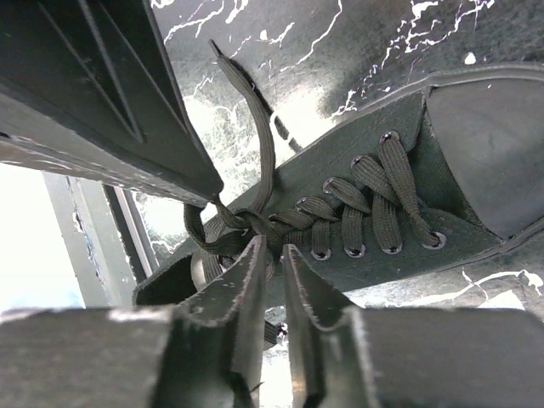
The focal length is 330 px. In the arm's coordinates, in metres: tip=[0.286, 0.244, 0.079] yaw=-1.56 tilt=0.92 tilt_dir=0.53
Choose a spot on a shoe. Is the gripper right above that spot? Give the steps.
Shoe: at (426, 184)
Spot straight below the gripper: (274, 249)
Gap right in the image ≈ 0.059 m
Gap up in the image ≈ 0.029 m
Image right, in the arm's axes = (cos(yaw), sin(yaw)) = (cos(-1.56), sin(-1.56)) = (0.011, -1.000)
Image up, in the arm's axes = (-sin(yaw), cos(yaw)) = (1.000, 0.011)
Move = gap right × image right + gap up × image up = 0.059 × (0.011, -1.000) + 0.029 × (1.000, 0.011) = (0.030, -0.059) m
Target = tip + move = (0.286, 0.244) + (0.030, -0.059) = (0.316, 0.185) m
Length of the move = √(0.030² + (-0.059)²) = 0.066 m
Lined up (within 0.02 m)? 0.066 ≥ 0.02, so no
